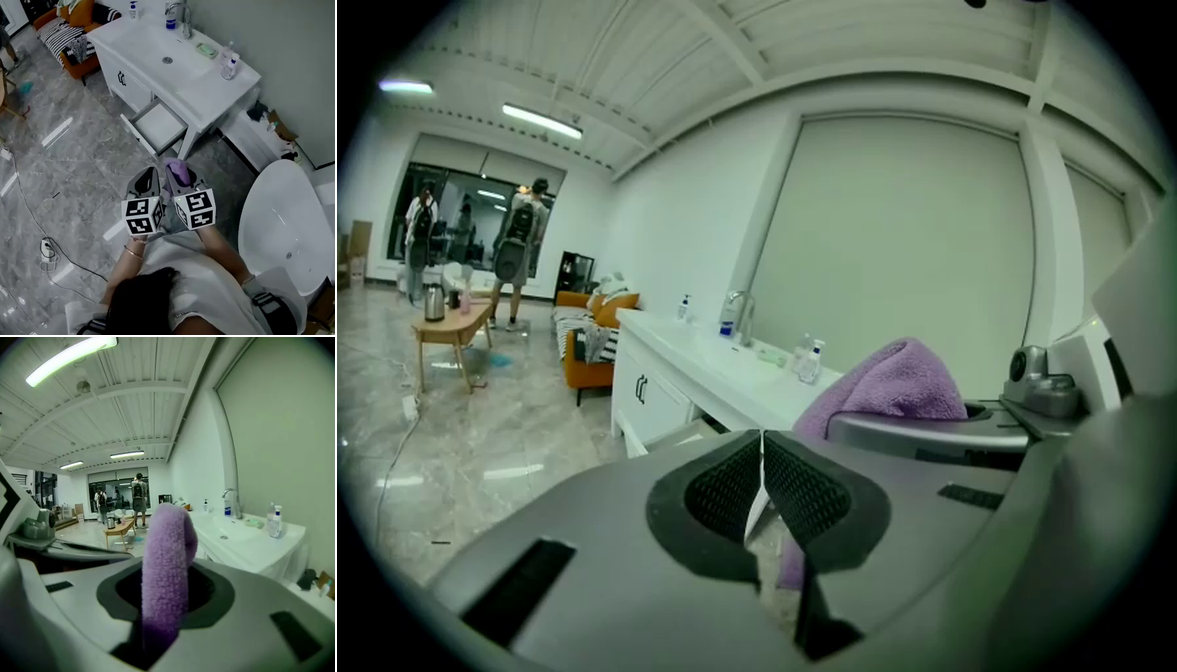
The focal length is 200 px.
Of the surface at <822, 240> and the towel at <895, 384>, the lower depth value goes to the towel at <895, 384>.
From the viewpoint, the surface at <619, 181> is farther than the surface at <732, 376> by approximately 228 cm.
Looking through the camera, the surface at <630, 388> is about 82 cm away.
